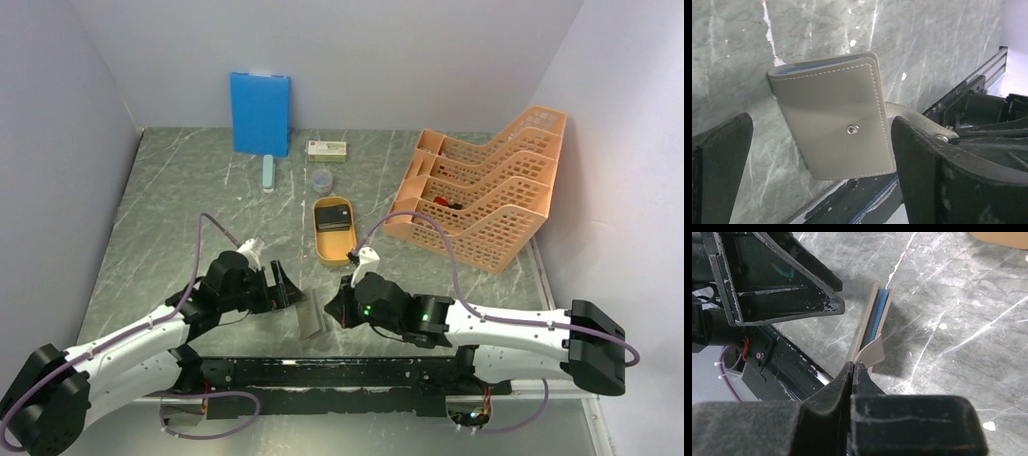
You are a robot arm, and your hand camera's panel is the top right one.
(1) Need depth of the card holder located at (832, 113) from the camera. Report lengths in m.
Solution: 0.18 meters
(2) Is my end effector aligned on the card holder located at (832, 113) inside 0.01 meters? Return a boolean.
Solution: false
